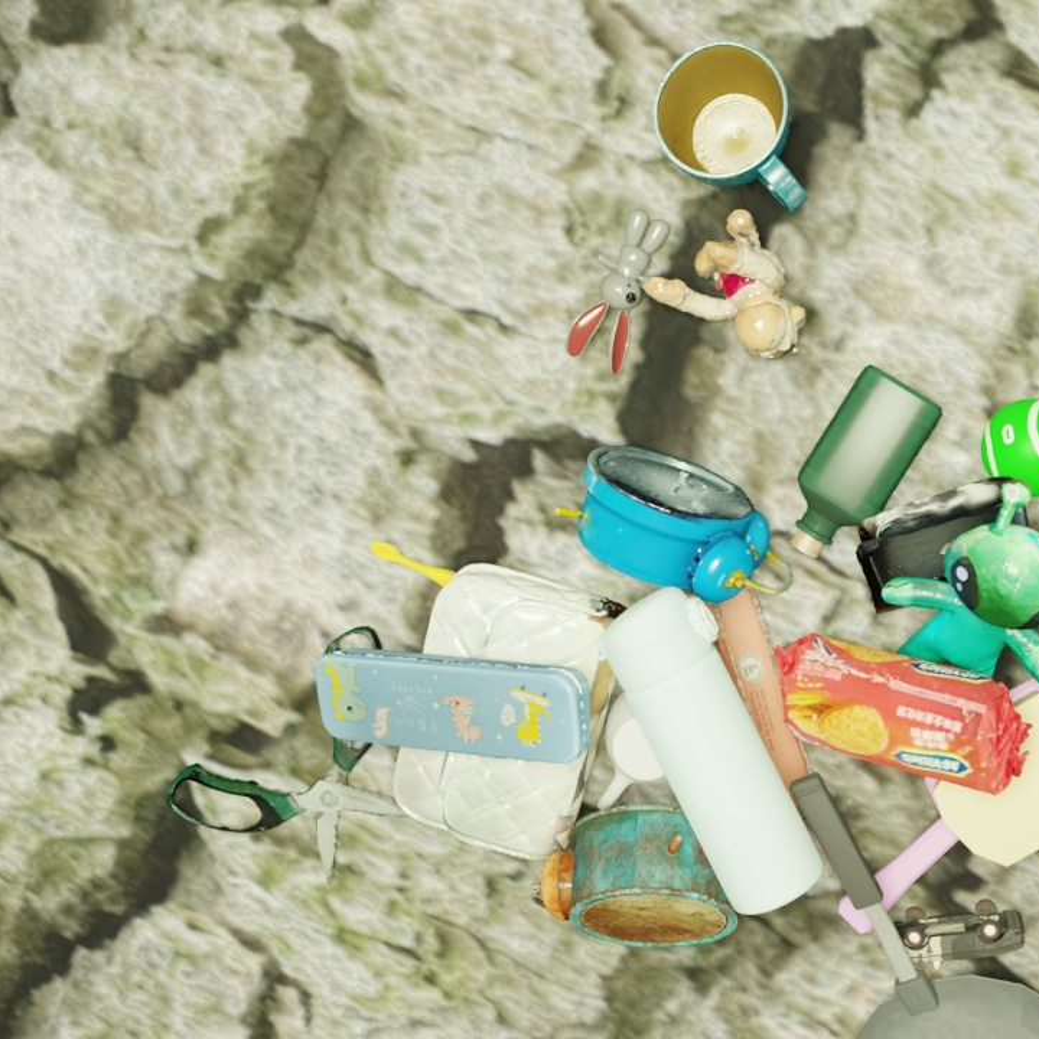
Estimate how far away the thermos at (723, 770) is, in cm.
83.9
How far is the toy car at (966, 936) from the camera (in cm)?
92.3
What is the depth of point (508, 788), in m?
0.894
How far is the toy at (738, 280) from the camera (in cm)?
89.6
